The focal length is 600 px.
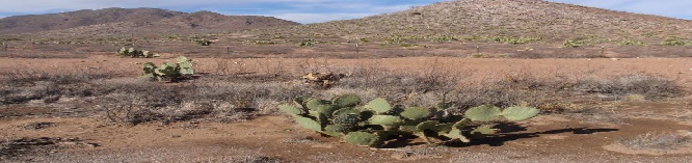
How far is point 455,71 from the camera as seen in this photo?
17490 mm

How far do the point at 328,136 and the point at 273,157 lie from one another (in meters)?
1.47

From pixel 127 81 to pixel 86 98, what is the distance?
2634mm

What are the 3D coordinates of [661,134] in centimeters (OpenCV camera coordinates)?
(424, 71, 805)

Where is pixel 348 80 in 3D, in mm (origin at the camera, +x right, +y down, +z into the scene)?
(62, -25, 14188)

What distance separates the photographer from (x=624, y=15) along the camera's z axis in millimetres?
74379

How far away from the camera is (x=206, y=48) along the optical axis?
33207 mm

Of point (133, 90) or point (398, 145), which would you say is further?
point (133, 90)

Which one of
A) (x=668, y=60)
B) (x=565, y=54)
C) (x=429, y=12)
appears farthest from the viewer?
(x=429, y=12)

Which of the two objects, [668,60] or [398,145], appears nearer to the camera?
[398,145]

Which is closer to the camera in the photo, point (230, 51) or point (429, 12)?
point (230, 51)

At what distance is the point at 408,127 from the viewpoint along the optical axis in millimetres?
7544

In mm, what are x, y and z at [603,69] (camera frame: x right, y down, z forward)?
(7894, -383, 18404)

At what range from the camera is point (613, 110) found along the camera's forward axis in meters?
10.7

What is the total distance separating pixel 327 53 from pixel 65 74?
12843 millimetres

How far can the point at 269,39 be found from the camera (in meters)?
47.7

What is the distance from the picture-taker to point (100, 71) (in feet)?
56.9

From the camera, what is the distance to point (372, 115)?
809 centimetres

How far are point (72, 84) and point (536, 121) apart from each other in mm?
10360

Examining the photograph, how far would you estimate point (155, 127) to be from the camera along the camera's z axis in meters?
8.81

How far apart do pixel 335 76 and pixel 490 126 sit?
666 cm

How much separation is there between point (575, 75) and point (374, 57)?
8.42m

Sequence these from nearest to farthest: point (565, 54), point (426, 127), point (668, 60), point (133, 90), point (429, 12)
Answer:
point (426, 127) → point (133, 90) → point (668, 60) → point (565, 54) → point (429, 12)
